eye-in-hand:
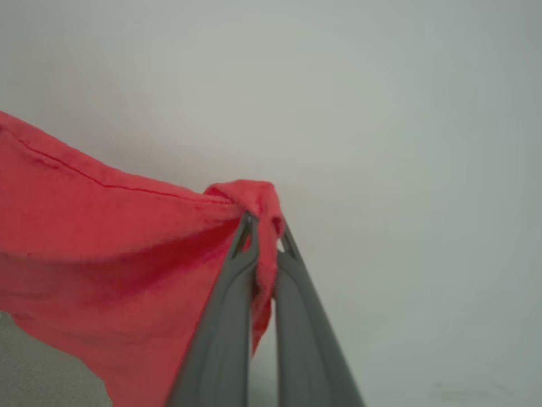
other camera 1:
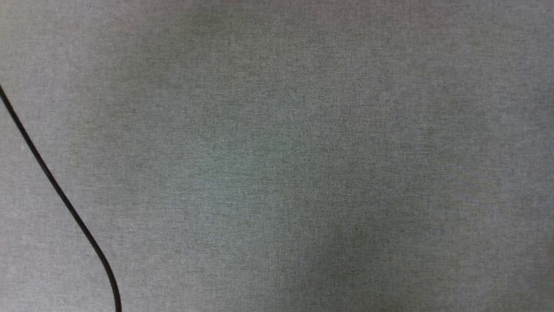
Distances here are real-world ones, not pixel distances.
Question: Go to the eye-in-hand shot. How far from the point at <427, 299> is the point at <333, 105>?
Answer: 25.4 centimeters.

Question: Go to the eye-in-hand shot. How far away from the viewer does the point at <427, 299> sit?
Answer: 33.5 centimeters.

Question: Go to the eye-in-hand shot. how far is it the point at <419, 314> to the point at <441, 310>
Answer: 2.4 centimeters.

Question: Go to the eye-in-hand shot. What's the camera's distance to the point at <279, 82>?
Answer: 25.4 centimeters.

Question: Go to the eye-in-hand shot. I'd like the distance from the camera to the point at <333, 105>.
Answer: 26.1 centimeters.

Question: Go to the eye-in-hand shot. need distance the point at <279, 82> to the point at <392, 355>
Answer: 39.1 centimeters.

